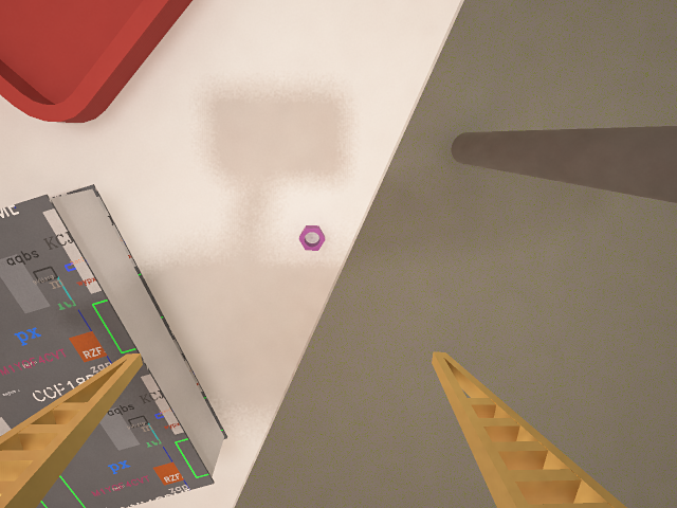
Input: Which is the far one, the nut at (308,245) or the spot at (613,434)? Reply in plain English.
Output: That would be the spot at (613,434).
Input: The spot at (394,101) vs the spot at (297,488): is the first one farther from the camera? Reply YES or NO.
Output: NO
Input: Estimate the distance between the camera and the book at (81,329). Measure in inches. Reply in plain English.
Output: Close to 6.7 inches.
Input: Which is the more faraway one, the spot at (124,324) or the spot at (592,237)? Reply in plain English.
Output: It's the spot at (592,237).
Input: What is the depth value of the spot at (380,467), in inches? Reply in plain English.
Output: I'd estimate 56.0 inches.
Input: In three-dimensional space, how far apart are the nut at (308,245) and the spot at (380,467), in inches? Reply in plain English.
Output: Close to 60.1 inches.
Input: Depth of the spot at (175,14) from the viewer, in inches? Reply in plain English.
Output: The camera is 6.1 inches from the spot at (175,14).
